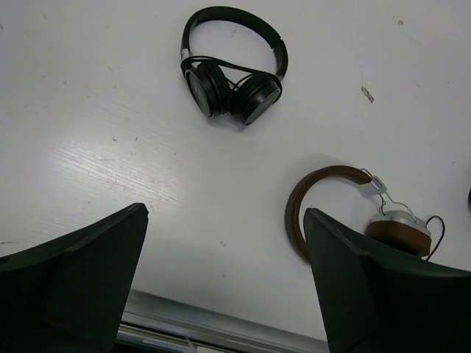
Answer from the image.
Question: If the brown headband near (344, 172) were nudged slightly to the left from the camera's view, would the brown headband near (344, 172) and the headphones near (247, 101) end up further apart or closer together?
Answer: closer together

Question: One statement says the brown headband near (344, 172) is right of the image centre; another says it is left. Which should be rejected, the second or the first?
Answer: the second

